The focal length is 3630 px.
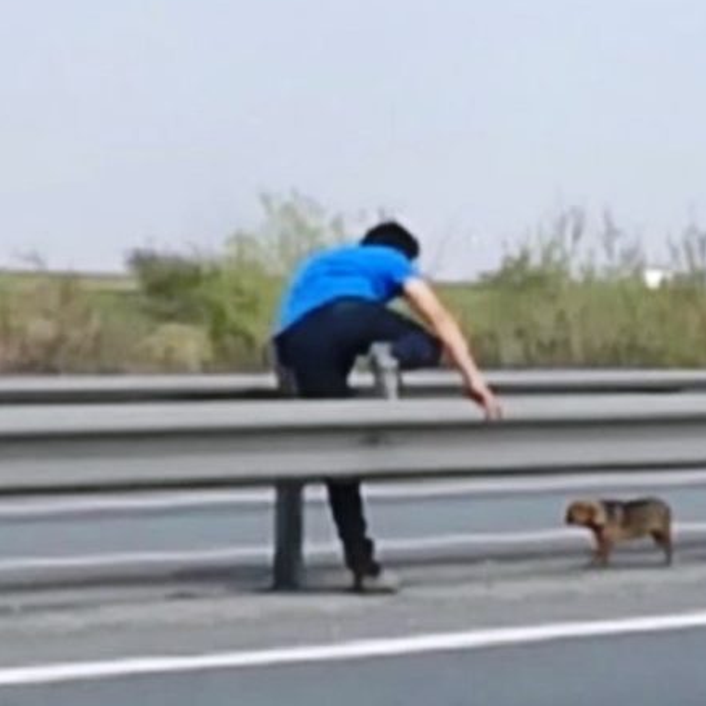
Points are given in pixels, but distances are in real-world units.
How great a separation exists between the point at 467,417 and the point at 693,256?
76.5 feet

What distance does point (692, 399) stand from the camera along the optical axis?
16289 mm

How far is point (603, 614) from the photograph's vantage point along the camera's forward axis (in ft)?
48.6

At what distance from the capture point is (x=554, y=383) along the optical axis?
20991mm

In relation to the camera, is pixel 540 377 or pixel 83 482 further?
pixel 540 377

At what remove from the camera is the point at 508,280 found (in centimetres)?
3893

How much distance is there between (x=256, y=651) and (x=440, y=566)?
3.15m

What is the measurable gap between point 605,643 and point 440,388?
19.7 ft

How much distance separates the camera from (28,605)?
1458 centimetres

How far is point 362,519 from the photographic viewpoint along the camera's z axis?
50.2ft

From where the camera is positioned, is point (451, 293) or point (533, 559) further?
point (451, 293)

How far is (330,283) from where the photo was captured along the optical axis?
15.6m

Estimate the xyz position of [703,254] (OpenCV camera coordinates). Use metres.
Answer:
(3.70, -1.04, 38.35)

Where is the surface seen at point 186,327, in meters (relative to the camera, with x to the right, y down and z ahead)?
(-1.83, -0.28, 39.93)

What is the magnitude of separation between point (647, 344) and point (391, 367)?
67.6ft

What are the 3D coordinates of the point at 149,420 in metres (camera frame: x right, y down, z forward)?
(-0.80, 0.27, 14.33)

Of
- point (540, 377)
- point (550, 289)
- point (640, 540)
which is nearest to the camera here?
point (640, 540)

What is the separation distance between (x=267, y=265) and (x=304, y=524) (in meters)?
24.3

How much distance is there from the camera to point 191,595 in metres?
15.1

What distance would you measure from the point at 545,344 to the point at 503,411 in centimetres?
2079

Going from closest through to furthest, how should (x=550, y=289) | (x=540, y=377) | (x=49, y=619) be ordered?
(x=49, y=619), (x=540, y=377), (x=550, y=289)

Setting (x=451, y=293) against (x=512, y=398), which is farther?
(x=451, y=293)

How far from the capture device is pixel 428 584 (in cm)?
1569
